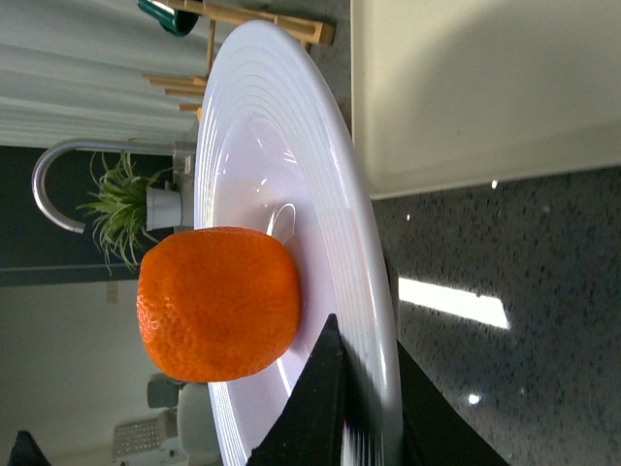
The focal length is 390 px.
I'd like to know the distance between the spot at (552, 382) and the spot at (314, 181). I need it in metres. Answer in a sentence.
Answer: The spot at (552, 382) and the spot at (314, 181) sit about 0.171 m from each other.
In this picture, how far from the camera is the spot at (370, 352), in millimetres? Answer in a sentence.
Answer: The spot at (370, 352) sits 74 mm from the camera.
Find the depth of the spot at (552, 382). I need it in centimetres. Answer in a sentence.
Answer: From where the picture was taken, the spot at (552, 382) is about 18.4 cm away.
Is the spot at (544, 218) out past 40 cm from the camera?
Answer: nope
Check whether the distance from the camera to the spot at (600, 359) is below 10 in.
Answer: yep
